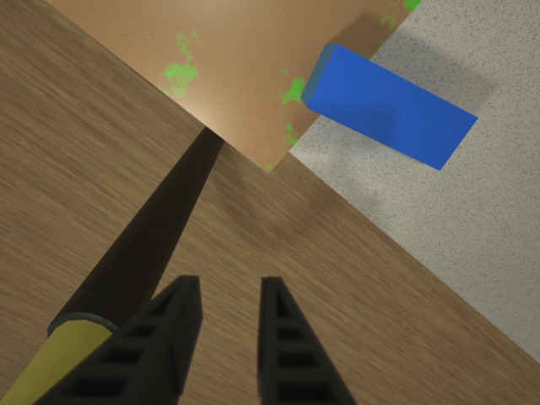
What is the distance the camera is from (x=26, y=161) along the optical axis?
4.083 ft

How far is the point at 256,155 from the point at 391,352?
5.784 feet

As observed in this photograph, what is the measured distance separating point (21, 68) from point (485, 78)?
1363 mm

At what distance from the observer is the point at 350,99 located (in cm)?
22.4

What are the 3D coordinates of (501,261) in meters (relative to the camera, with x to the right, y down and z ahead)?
(0.248, 0.064, 0.347)

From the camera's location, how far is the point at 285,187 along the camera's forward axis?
4.242ft

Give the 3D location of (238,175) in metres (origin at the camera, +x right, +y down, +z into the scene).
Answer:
(-0.124, -0.104, 1.271)

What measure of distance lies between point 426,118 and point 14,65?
4.472 feet

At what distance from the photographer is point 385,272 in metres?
1.479

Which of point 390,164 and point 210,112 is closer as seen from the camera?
point 210,112

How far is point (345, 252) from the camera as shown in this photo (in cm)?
143.0

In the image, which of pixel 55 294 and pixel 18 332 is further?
pixel 18 332

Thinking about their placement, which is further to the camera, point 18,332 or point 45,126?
point 18,332

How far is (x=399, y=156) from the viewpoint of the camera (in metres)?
0.296

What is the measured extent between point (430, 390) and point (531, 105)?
206.2 cm

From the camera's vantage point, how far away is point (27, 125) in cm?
118.4

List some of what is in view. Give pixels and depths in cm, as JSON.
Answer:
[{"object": "block", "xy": [385, 106], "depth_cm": 22.6}]

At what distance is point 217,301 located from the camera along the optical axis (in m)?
1.553
